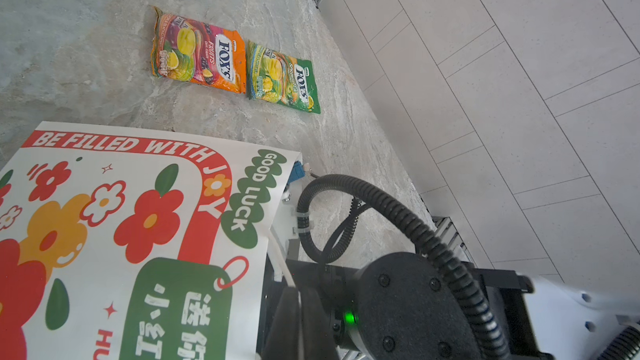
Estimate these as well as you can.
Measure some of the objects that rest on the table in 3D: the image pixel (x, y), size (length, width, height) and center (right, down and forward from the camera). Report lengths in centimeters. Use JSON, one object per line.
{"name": "orange candy bag", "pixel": [184, 49], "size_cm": [16.2, 11.7, 3.6], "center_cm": [-21.1, -21.5, 44.1]}
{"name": "green candy bag", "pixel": [273, 76], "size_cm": [16.6, 11.7, 2.8], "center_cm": [-7.7, -21.1, 55.0]}

